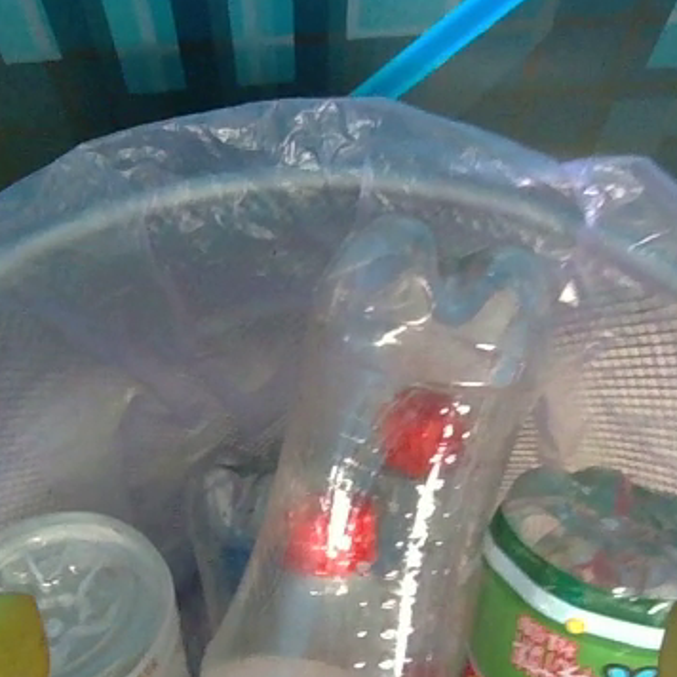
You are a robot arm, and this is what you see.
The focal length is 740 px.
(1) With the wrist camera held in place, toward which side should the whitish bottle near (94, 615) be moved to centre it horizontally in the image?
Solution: Right
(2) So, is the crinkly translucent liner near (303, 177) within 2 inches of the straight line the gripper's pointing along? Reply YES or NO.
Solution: YES
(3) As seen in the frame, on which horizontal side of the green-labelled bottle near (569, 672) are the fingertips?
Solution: Left
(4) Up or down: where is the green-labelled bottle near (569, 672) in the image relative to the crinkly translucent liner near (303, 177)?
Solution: Down
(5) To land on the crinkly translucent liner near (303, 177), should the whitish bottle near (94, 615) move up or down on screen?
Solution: Up
